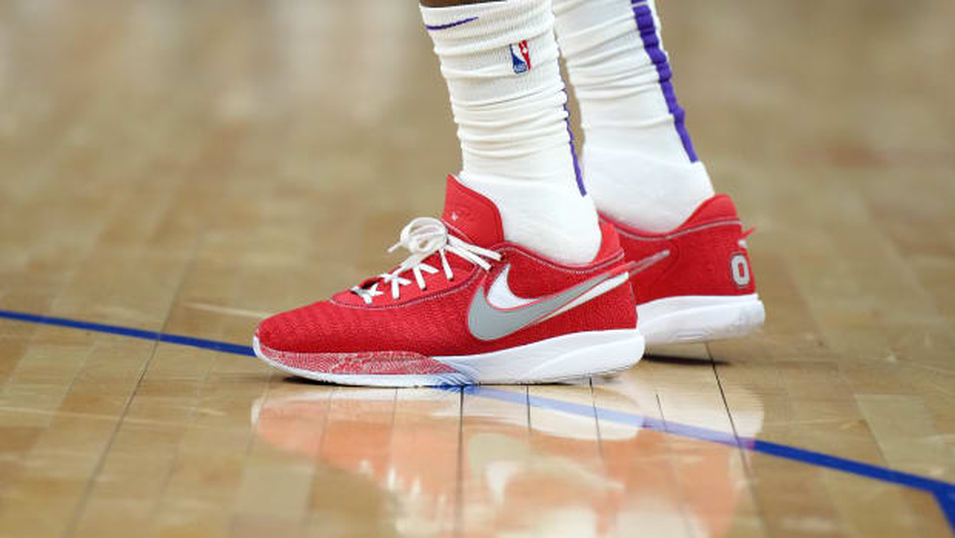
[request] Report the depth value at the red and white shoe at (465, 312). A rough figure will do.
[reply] 6 ft
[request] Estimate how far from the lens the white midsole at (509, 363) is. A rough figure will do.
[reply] 6 ft
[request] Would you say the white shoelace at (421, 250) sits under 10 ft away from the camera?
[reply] yes
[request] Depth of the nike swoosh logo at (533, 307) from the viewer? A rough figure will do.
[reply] 6 ft
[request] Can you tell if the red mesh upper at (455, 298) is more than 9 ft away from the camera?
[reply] no
